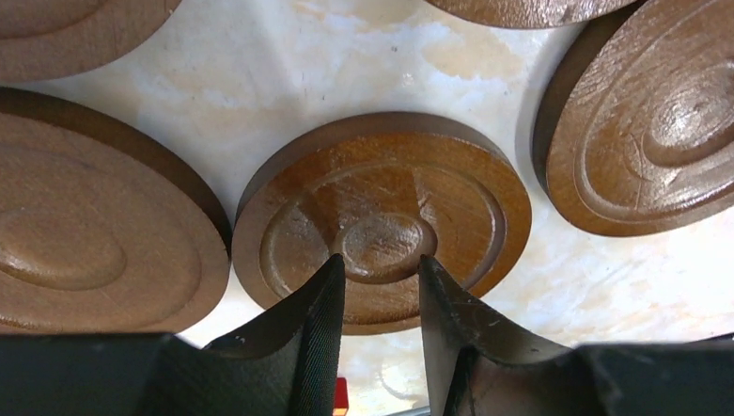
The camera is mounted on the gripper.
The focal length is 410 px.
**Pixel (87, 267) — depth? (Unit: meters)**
Approximately 0.143 m.

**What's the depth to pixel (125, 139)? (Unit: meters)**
It's 0.115 m away.

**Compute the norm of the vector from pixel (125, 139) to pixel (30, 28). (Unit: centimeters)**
The distance is about 3.2 cm.

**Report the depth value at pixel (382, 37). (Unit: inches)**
Its depth is about 4.3 in.

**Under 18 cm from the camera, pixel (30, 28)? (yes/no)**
yes

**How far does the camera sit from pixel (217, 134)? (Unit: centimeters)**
It's 12.2 cm away.

